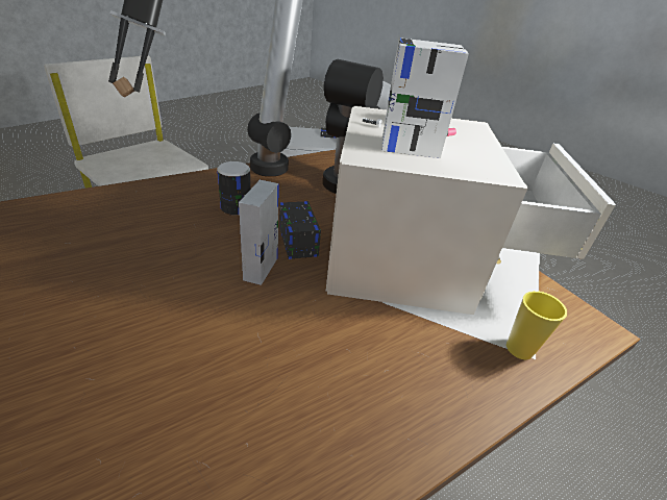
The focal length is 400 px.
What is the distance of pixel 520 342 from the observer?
0.661 m

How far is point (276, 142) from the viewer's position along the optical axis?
42.80 inches

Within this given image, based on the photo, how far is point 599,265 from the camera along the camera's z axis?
229.5 centimetres

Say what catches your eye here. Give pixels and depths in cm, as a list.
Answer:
- cup (534, 325): 62.7 cm
- box (299, 229): 81.1 cm
- can (232, 185): 90.5 cm

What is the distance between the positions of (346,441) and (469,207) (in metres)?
0.389

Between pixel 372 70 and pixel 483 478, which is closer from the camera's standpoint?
pixel 372 70

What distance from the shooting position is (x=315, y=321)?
70.6 centimetres

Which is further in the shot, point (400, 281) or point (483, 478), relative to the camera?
point (483, 478)

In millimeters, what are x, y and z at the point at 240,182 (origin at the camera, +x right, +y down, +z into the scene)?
(-212, -153, 906)

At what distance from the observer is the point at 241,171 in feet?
2.970

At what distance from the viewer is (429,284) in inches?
28.55

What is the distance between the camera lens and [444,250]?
678 mm

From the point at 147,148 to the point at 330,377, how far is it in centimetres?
172.6

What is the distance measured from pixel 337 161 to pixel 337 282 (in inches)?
17.33

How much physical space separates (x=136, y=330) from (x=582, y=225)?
75.0 cm

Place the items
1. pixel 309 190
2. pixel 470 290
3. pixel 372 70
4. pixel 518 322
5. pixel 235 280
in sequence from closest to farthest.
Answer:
pixel 518 322, pixel 470 290, pixel 235 280, pixel 372 70, pixel 309 190

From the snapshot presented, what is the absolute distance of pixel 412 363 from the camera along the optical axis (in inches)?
25.68

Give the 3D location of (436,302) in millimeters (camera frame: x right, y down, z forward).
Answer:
(193, 99, 749)
